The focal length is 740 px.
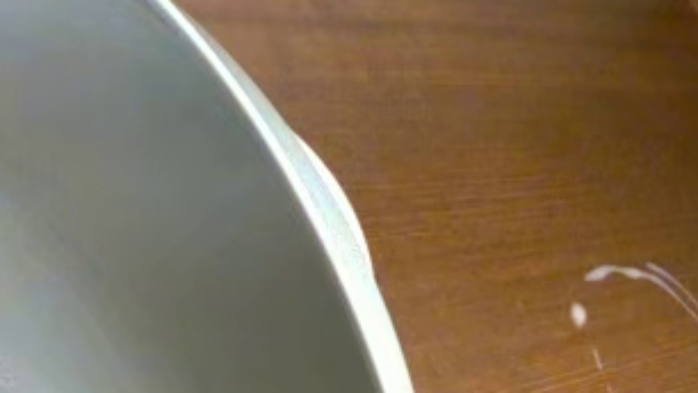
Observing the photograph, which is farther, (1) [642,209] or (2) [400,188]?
(1) [642,209]

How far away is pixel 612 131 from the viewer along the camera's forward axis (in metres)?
0.556

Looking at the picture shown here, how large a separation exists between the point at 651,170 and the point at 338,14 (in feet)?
0.872

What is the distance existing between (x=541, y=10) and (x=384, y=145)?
0.775ft

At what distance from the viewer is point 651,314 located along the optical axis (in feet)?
1.545

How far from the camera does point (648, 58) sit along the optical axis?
637 millimetres

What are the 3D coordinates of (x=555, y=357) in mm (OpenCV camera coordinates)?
(120, 93, 415)

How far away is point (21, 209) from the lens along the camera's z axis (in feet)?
0.443

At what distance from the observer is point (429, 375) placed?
0.372m

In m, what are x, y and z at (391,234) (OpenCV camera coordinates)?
(0.024, 0.021, 0.409)

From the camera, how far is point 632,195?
0.525 meters

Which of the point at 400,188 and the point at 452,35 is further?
the point at 452,35

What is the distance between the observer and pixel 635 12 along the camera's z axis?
666mm

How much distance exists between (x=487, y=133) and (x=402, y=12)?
0.333 ft

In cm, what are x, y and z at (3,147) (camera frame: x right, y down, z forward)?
(-5.8, -0.8, 13.3)

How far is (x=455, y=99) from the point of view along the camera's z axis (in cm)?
49.1

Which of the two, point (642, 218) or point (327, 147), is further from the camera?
point (642, 218)

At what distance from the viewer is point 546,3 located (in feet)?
1.980

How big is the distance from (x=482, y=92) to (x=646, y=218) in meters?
0.153

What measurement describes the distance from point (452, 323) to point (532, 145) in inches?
6.48

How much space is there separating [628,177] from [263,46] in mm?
282
